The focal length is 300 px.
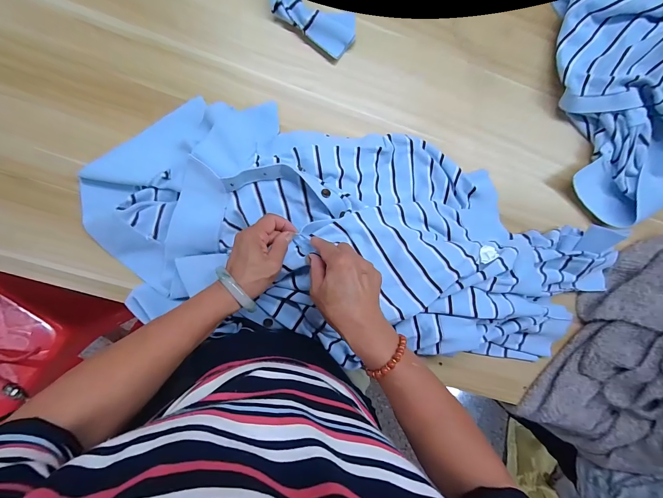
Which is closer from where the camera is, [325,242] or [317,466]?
[317,466]

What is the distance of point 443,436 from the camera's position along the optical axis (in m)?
0.29

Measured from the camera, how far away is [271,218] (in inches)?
15.35

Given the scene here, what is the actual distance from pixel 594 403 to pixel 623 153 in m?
0.45

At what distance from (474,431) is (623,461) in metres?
0.53

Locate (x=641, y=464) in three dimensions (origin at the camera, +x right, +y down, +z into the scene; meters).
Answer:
(0.569, 0.394, 0.553)

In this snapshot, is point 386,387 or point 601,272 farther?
point 601,272

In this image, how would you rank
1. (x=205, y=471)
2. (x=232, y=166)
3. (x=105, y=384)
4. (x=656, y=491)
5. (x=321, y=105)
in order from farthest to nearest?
(x=656, y=491) → (x=321, y=105) → (x=232, y=166) → (x=105, y=384) → (x=205, y=471)

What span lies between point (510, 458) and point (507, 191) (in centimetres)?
141.5

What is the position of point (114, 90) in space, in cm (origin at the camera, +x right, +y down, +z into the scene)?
(-37.3, -27.3, 52.1)

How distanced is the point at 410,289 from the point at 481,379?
0.29 m

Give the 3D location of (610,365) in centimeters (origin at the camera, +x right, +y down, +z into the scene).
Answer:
(48.1, 20.0, 52.1)

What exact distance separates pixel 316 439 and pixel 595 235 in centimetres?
55.2

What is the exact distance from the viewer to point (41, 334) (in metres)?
0.69

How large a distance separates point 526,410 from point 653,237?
1.270 feet

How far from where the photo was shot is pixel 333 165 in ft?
1.49

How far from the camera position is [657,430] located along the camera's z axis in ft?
1.73

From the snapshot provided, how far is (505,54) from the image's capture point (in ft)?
1.69

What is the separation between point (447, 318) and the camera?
0.44m

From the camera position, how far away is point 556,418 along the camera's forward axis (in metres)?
0.57

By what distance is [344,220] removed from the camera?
0.43 m

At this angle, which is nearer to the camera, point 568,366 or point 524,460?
point 568,366

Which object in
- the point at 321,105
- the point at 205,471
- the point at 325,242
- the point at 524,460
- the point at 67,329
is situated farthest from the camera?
the point at 524,460
